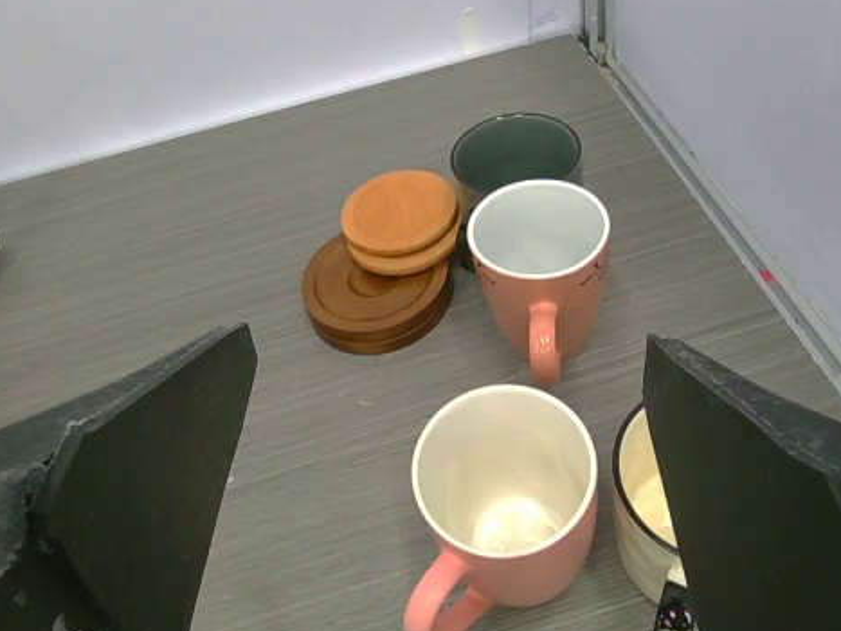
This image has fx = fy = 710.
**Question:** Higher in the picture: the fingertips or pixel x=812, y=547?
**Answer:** In the picture, the fingertips appear higher than pixel x=812, y=547.

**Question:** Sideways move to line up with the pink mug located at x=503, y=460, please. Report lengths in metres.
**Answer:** Looks like 0.03 metres right.

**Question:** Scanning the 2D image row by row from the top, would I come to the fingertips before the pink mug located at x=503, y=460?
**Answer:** Yes.

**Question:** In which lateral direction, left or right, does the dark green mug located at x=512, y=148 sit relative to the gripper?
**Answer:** right

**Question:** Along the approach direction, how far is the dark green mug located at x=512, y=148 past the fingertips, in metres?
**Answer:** The dark green mug located at x=512, y=148: 0.31 metres.

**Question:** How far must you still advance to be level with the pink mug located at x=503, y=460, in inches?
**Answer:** That'd be 3 inches.

